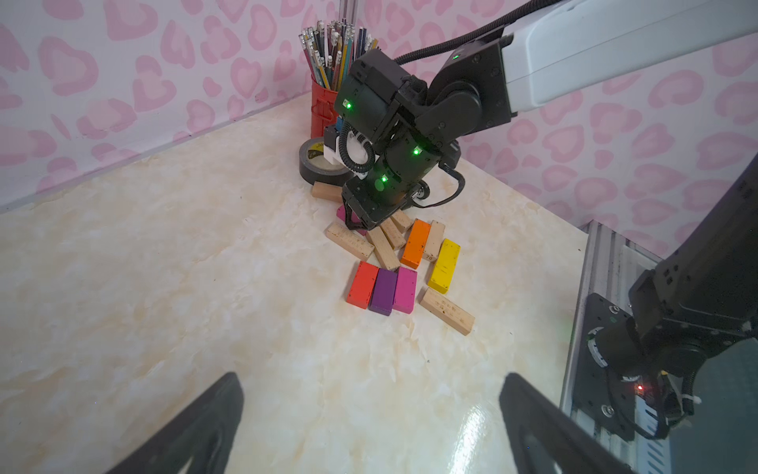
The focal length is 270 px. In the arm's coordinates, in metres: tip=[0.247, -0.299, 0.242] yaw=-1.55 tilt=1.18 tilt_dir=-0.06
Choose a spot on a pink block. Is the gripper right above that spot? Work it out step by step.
Pink block: at (406, 275)
Going straight down, the gripper lands at: (327, 443)
Error right in the picture: about 0.095 m
Error up in the picture: about 0.187 m
Picture right, in the arm's axes = (cos(yaw), sin(yaw)) = (cos(-1.55), sin(-1.55)) = (0.021, -1.000)
Picture up, in the arm's axes = (-sin(yaw), cos(yaw)) = (1.000, 0.021)
Move = error right * picture right + error up * picture up = 0.095 * (0.021, -1.000) + 0.187 * (1.000, 0.021) = (0.189, -0.091) m
New position = tip + move = (0.247, -0.299) + (0.189, -0.091) = (0.436, -0.390) m
Distance to move = sqrt(0.189^2 + (-0.091)^2) = 0.210 m
Lined up (within 0.02 m)? 0.210 >= 0.02, so no
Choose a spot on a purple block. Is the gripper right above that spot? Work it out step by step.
Purple block: at (383, 297)
Going straight down, the gripper lands at: (327, 443)
Error right in the picture: about 0.059 m
Error up in the picture: about 0.152 m
Picture right, in the arm's axes = (cos(yaw), sin(yaw)) = (cos(-1.55), sin(-1.55)) = (0.021, -1.000)
Picture up, in the arm's axes = (-sin(yaw), cos(yaw)) = (1.000, 0.021)
Move = error right * picture right + error up * picture up = 0.059 * (0.021, -1.000) + 0.152 * (1.000, 0.021) = (0.153, -0.056) m
New position = tip + move = (0.247, -0.299) + (0.153, -0.056) = (0.400, -0.355) m
Distance to move = sqrt(0.153^2 + (-0.056)^2) = 0.163 m
Lined up (within 0.02 m)? 0.163 >= 0.02, so no
